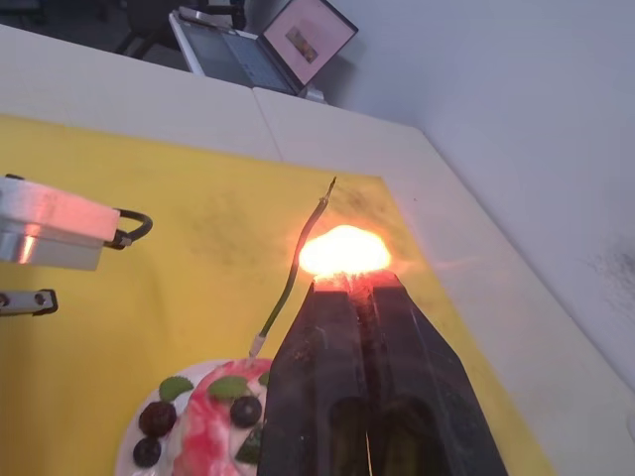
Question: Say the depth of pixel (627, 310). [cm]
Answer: 53.8

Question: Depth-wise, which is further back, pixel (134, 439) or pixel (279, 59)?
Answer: pixel (279, 59)

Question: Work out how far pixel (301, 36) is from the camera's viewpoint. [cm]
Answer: 117.2

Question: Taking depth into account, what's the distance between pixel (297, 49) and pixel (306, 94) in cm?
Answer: 17.2

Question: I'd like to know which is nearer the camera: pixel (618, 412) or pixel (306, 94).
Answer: pixel (618, 412)

